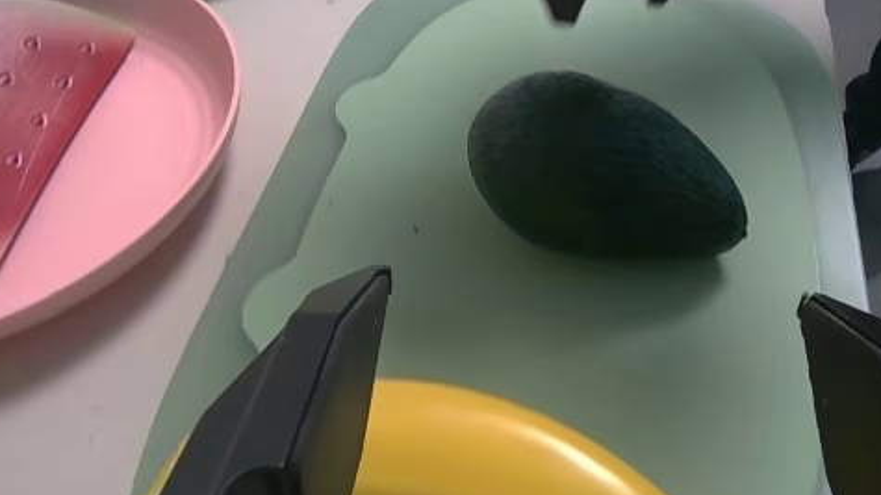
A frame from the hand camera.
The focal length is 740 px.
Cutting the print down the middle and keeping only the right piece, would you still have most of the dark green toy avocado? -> Yes
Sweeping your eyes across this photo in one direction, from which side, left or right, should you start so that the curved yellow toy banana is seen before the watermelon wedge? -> Right
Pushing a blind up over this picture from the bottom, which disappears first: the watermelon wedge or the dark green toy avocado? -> The dark green toy avocado
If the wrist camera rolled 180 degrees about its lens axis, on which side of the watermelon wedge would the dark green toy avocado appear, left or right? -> Left
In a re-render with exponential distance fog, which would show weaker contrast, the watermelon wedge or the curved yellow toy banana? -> The watermelon wedge
